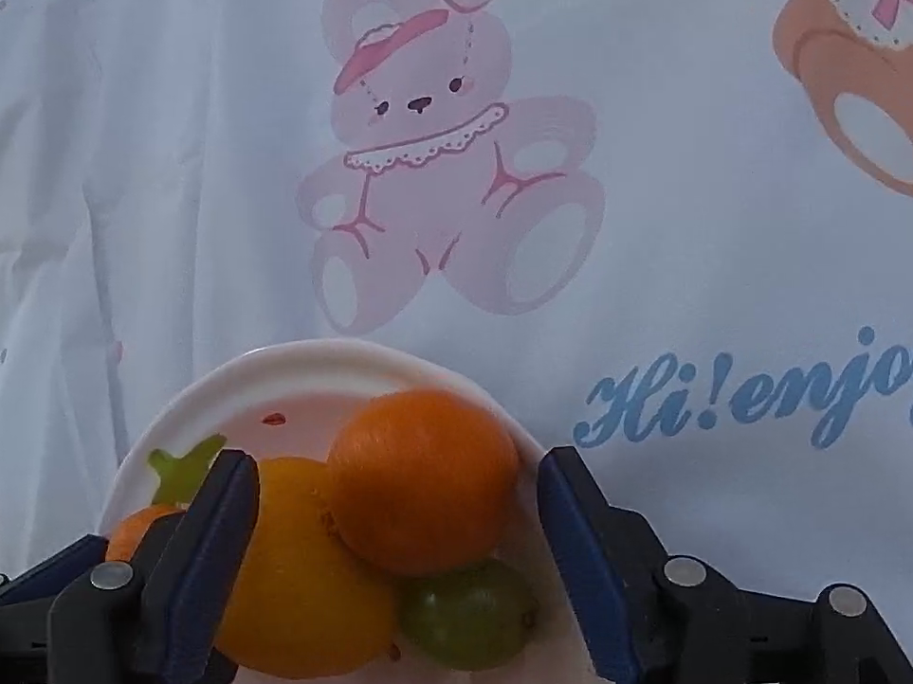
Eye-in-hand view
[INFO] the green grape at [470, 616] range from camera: 0.123 m
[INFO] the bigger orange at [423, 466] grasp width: 0.040 m
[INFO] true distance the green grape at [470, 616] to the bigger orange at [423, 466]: 0.041 m
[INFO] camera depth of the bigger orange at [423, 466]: 0.118 m
